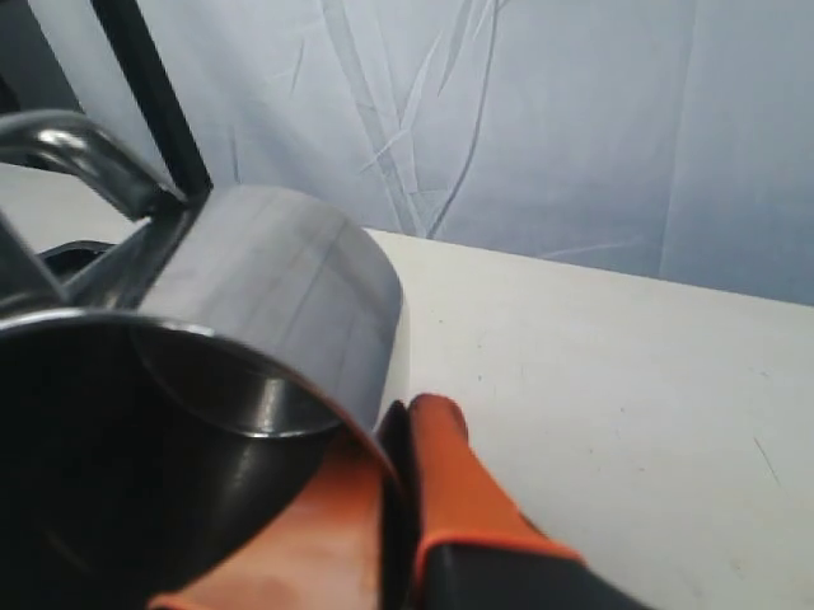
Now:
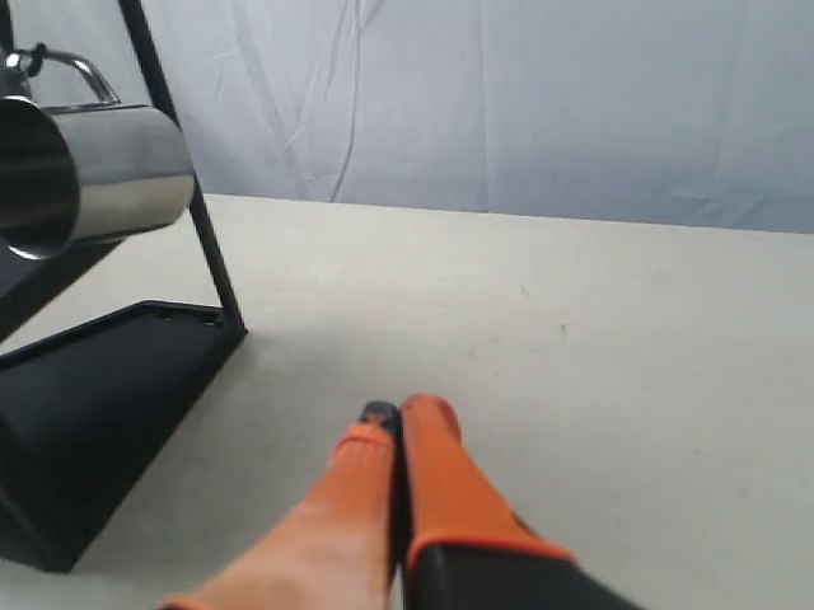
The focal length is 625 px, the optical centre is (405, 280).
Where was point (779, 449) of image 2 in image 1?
out of view
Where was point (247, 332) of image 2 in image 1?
hidden
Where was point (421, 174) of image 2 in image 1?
[566, 202]
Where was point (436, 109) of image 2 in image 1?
[603, 121]
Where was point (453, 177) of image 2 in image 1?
[613, 210]
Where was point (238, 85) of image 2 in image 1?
[323, 69]
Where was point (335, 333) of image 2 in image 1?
hidden
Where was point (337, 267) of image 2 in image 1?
[460, 366]
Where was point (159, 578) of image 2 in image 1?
out of view
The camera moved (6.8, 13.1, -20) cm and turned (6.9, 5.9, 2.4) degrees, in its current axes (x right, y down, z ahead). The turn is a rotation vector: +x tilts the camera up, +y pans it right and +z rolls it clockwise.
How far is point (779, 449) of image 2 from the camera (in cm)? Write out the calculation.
Same point in image 1: out of view, so can't triangulate
Depth by eye ≈ 40.8 cm
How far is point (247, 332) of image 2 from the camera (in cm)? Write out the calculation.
Same point in image 1: hidden, so can't triangulate
Depth by eye ≈ 58.0 cm
